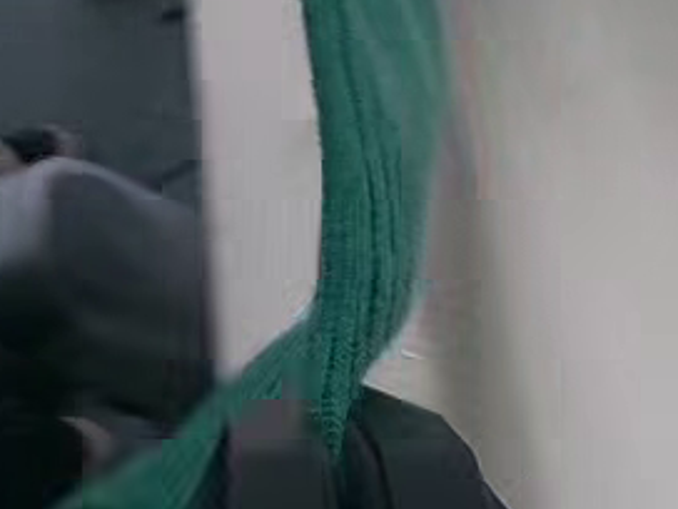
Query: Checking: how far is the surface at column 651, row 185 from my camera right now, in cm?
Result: 22.9 cm from the camera.
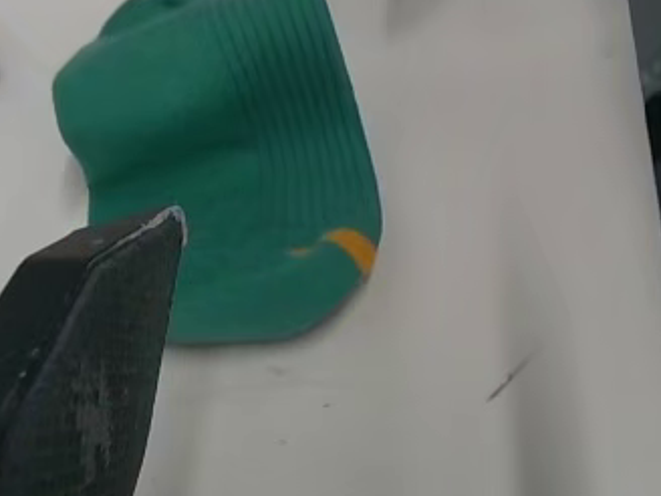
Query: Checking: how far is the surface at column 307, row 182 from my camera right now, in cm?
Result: 22.5 cm from the camera.
